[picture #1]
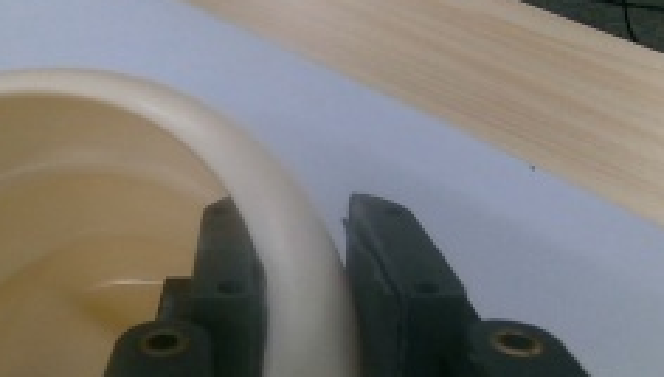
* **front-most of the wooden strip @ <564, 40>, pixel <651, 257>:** pixel <651, 257>
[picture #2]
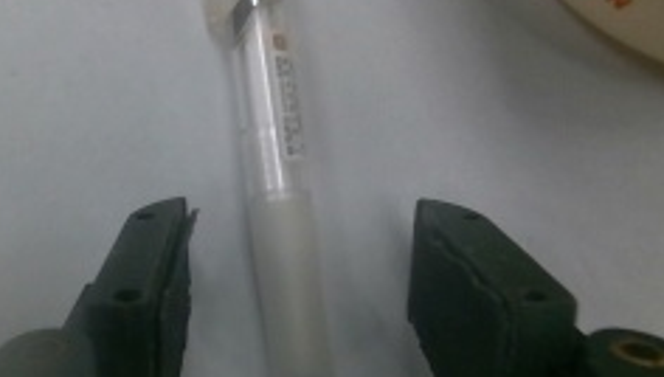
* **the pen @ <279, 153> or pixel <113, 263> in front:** pixel <113, 263>
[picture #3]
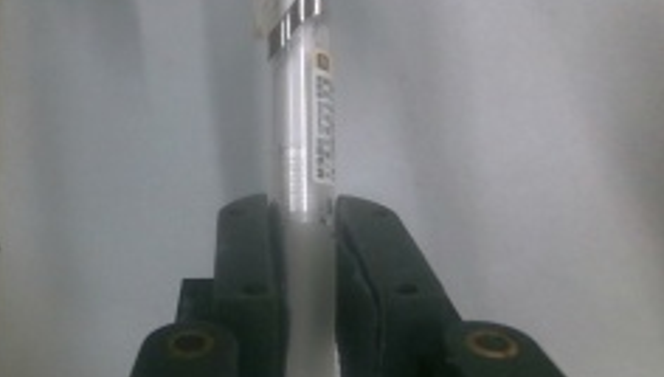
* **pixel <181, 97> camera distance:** 0.168 m
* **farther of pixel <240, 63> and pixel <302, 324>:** pixel <240, 63>
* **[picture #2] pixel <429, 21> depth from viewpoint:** 0.126 m
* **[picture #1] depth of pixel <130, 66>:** 0.238 m
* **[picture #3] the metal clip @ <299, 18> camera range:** 0.089 m
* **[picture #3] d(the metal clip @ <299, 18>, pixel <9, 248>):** 0.110 m
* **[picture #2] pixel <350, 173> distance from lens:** 0.120 m
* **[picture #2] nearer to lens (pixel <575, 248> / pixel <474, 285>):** pixel <474, 285>
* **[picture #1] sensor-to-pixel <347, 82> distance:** 0.238 m
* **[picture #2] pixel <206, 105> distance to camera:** 0.119 m
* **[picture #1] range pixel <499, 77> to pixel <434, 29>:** 0.038 m
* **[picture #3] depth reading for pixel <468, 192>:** 0.163 m
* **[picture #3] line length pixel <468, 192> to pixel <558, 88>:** 0.038 m
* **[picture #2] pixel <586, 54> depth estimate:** 0.127 m
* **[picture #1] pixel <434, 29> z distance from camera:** 0.286 m
